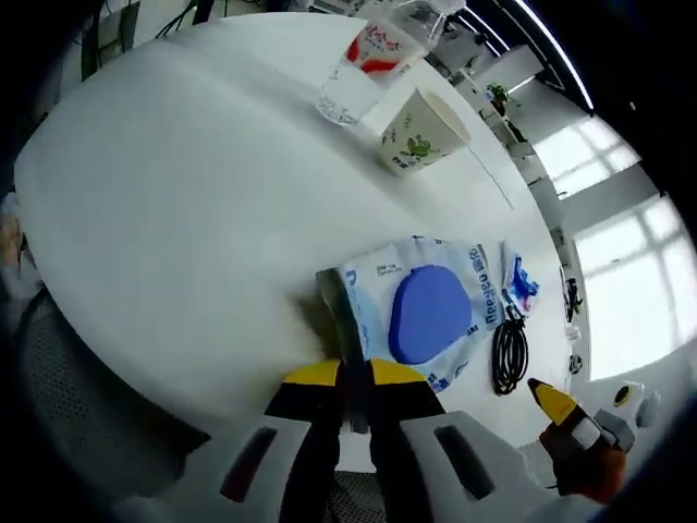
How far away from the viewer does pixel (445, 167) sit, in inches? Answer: Approximately 12 inches.
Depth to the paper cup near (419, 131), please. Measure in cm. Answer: It's about 17 centimetres away.
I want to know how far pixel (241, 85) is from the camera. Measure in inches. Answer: Pixel (241, 85) sits about 6 inches away.
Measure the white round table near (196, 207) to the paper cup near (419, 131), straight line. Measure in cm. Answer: They're about 18 centimetres apart.
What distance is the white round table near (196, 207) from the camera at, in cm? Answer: The camera is 11 centimetres from the white round table near (196, 207).
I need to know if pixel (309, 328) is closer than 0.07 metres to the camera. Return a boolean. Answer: false
